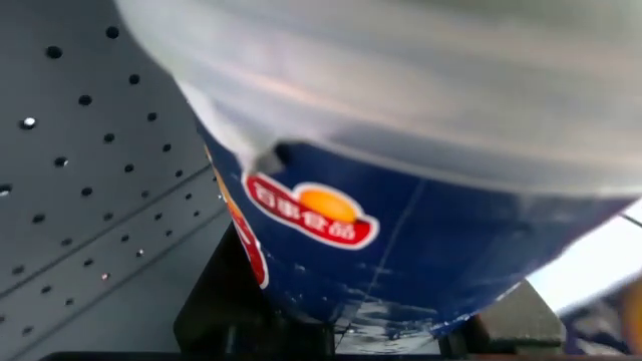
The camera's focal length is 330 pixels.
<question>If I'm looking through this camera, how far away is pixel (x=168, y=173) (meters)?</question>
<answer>0.228 meters</answer>
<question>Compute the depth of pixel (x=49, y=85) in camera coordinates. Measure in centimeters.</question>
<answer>15.1 centimeters</answer>
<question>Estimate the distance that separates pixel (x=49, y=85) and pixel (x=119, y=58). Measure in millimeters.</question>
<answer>33 millimeters</answer>
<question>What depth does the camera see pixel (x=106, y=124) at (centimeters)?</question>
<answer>18.0 centimeters</answer>
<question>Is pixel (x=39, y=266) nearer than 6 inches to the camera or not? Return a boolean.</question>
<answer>False</answer>
